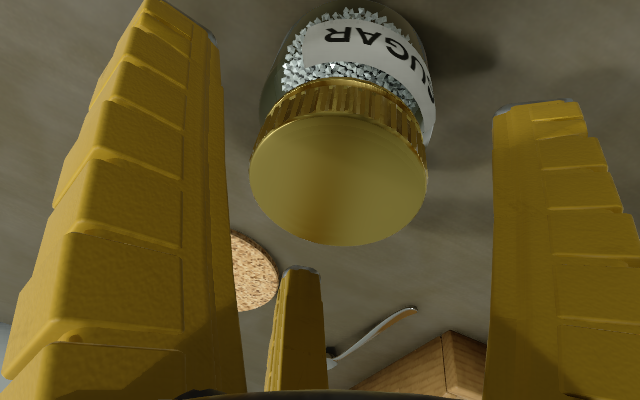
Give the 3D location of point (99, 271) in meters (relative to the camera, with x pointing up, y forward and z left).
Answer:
(-0.008, 0.048, 0.026)

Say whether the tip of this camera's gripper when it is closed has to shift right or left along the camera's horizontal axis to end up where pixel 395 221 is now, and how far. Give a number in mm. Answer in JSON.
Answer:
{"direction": "right", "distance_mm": 19}

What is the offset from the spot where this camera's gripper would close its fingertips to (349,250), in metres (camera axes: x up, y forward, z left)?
(-0.043, 0.129, -0.014)

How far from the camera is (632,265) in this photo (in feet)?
0.234

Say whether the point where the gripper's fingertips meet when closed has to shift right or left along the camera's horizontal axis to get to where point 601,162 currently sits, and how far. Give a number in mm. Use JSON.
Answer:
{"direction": "right", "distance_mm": 56}

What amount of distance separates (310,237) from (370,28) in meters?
0.072

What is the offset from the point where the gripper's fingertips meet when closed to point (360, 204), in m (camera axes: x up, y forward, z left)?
(-0.012, -0.007, -0.008)

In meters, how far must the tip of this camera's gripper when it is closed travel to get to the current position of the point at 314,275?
0.049

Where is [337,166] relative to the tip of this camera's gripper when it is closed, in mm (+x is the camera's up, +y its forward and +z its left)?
(-1, -16, 0)

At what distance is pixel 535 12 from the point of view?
15.5cm

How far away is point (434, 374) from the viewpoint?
30.7 cm

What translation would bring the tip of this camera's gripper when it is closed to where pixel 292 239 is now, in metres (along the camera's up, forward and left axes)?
(-0.036, 0.128, 0.023)

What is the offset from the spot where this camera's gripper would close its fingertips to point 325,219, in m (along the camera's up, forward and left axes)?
(-0.017, 0.000, 0.003)

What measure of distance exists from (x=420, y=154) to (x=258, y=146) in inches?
1.81

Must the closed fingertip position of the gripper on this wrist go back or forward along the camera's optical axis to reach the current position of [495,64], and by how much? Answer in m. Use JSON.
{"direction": "forward", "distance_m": 0.035}

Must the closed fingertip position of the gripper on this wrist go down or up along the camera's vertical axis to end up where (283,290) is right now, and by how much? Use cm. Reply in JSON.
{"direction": "down", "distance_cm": 4.5}

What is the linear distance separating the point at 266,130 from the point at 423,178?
48mm

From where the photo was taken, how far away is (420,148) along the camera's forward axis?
0.389 ft

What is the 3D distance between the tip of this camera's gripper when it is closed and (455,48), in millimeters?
78

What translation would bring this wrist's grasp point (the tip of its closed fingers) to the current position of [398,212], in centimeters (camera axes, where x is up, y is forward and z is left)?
(-1.4, -0.6, -1.9)
